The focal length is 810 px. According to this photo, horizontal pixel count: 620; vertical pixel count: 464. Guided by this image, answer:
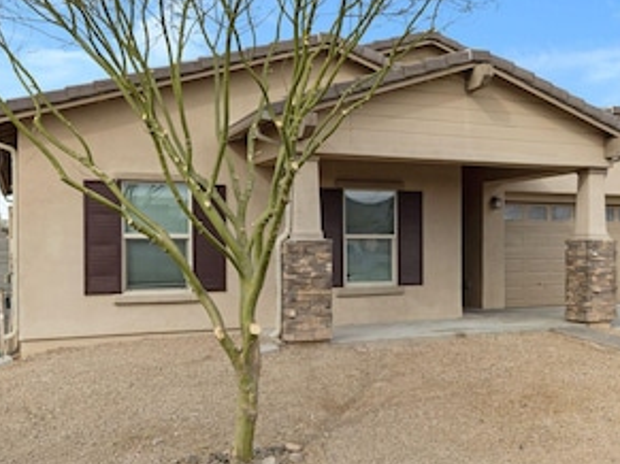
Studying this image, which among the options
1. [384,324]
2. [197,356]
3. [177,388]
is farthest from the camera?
[384,324]

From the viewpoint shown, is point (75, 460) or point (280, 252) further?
point (280, 252)

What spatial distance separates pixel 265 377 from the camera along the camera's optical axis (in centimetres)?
886

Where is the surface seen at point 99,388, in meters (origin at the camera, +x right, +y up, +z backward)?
(-2.20, -1.68, -9.04)

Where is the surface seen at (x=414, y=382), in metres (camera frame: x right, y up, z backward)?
(1.10, -1.58, -8.40)

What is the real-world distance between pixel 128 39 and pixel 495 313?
9293 mm

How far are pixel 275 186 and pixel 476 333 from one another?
19.9 ft

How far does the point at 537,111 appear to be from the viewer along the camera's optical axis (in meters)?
11.7

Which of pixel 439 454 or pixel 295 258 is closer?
pixel 439 454

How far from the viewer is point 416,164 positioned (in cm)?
1303

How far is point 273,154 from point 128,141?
2.23 metres

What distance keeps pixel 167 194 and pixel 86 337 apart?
2321 mm

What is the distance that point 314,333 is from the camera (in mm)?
10384

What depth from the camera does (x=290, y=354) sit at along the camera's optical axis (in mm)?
10007

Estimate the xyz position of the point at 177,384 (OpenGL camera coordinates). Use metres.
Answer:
(-1.37, -1.63, -8.89)

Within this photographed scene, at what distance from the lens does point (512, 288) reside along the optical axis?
1514cm

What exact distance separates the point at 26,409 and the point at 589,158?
8302 millimetres

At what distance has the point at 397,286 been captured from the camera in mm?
13086

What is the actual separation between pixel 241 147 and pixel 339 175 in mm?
1605

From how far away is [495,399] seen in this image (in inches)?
296

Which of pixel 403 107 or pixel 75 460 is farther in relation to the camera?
pixel 403 107

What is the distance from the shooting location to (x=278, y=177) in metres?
6.11

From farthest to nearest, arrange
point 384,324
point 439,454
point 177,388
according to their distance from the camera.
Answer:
point 384,324, point 177,388, point 439,454
